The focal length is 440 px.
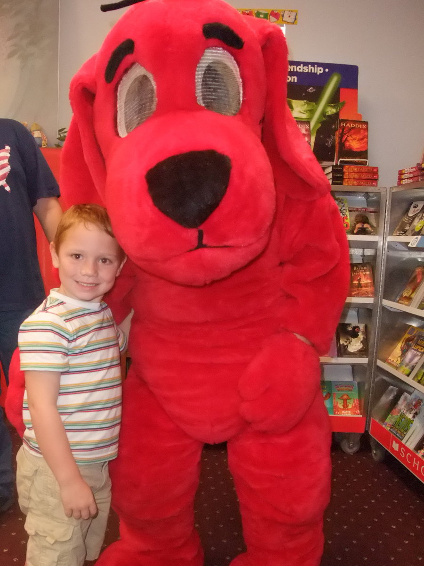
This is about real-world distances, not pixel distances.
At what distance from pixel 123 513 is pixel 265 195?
76 cm

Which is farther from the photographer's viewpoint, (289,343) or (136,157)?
(289,343)

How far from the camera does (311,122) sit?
83.7 inches

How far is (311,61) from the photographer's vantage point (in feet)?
8.11

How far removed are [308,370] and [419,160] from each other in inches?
82.8

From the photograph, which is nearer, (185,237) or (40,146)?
(185,237)

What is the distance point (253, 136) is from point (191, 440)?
633mm

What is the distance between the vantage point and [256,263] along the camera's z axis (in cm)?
90

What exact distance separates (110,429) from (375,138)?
226 cm

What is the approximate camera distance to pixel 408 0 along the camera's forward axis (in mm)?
2484

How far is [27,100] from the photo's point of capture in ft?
8.02

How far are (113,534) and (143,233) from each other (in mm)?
1207

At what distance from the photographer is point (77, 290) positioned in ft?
2.95

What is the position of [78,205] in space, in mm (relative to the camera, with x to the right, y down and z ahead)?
(-276, -159, 917)

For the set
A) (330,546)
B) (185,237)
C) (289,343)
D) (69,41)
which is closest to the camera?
(185,237)

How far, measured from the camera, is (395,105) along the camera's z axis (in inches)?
99.2

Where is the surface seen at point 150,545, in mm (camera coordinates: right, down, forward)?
(-142, 602, 1020)

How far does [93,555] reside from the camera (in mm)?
1029

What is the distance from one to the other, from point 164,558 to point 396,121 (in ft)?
8.02

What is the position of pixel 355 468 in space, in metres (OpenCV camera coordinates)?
(0.63, 0.81, 1.95)

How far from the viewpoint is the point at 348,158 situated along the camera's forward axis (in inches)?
84.5

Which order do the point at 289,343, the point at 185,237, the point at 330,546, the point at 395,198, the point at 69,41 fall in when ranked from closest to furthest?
the point at 185,237, the point at 289,343, the point at 330,546, the point at 395,198, the point at 69,41

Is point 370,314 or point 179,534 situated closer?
point 179,534
